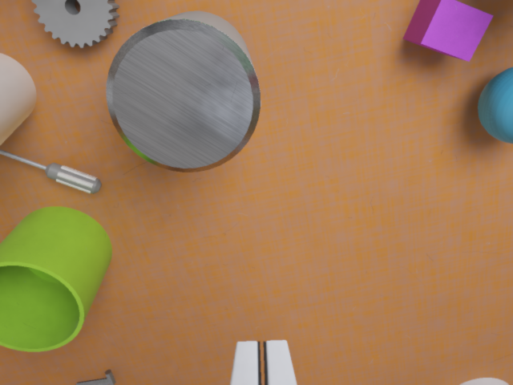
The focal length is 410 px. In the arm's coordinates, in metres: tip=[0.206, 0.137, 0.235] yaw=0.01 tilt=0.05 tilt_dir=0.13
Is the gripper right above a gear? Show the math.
Gear: at (76, 23)
Where the gripper would land: (242, 145)
Error right in the image ≈ -0.102 m
Error up in the image ≈ 0.094 m
Image right, in the arm's axes = (cos(yaw), sin(yaw)) = (cos(0.01), sin(0.01)) = (1.000, 0.010)
Image up, in the arm's axes = (-sin(yaw), cos(yaw)) = (-0.010, 1.000)
Move = error right × image right + error up × image up = -0.102 × (1.000, 0.010) + 0.094 × (-0.010, 1.000) = (-0.103, 0.093) m
Target = tip + move = (0.206, 0.137) + (-0.103, 0.093) = (0.103, 0.230) m
Length of the move = √((-0.103)² + 0.093²) = 0.139 m
Lined up (within 0.02 m)? 0.139 ≥ 0.02, so no
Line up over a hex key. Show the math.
Hex key: at (100, 381)
Where the gripper would land: (242, 145)
Error right in the image ≈ -0.157 m
Error up in the image ≈ -0.245 m
Image right, in the arm's axes = (cos(yaw), sin(yaw)) = (cos(0.01), sin(0.01)) = (1.000, 0.010)
Image up, in the arm's axes = (-sin(yaw), cos(yaw)) = (-0.010, 1.000)
Move = error right × image right + error up × image up = -0.157 × (1.000, 0.010) + (-0.245) × (-0.010, 1.000) = (-0.155, -0.247) m
Target = tip + move = (0.206, 0.137) + (-0.155, -0.247) = (0.051, -0.110) m
Length of the move = √((-0.155)² + (-0.247)²) = 0.292 m
Already lined up (within 0.02 m)? 0.292 ≥ 0.02, so no
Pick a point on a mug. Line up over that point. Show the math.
Mug: at (38, 294)
Where the gripper would land: (242, 145)
Error right in the image ≈ -0.178 m
Error up in the image ≈ -0.115 m
Image right, in the arm's axes = (cos(yaw), sin(yaw)) = (cos(0.01), sin(0.01)) = (1.000, 0.010)
Image up, in the arm's axes = (-sin(yaw), cos(yaw)) = (-0.010, 1.000)
Move = error right × image right + error up × image up = -0.178 × (1.000, 0.010) + (-0.115) × (-0.010, 1.000) = (-0.177, -0.117) m
Target = tip + move = (0.206, 0.137) + (-0.177, -0.117) = (0.029, 0.020) m
Length of the move = √((-0.177)² + (-0.117)²) = 0.212 m
Already lined up (within 0.02 m)? 0.212 ≥ 0.02, so no
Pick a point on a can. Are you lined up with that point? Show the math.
Can: at (184, 92)
Where the gripper would land: (242, 145)
Error right in the image ≈ -0.027 m
Error up in the image ≈ 0.066 m
Image right, in the arm's axes = (cos(yaw), sin(yaw)) = (cos(0.01), sin(0.01)) = (1.000, 0.010)
Image up, in the arm's axes = (-sin(yaw), cos(yaw)) = (-0.010, 1.000)
Move = error right × image right + error up × image up = -0.027 × (1.000, 0.010) + 0.066 × (-0.010, 1.000) = (-0.028, 0.066) m
Target = tip + move = (0.206, 0.137) + (-0.028, 0.066) = (0.178, 0.203) m
Length of the move = √((-0.028)² + 0.066²) = 0.072 m
Lined up (within 0.02 m)? 0.072 ≥ 0.02, so no
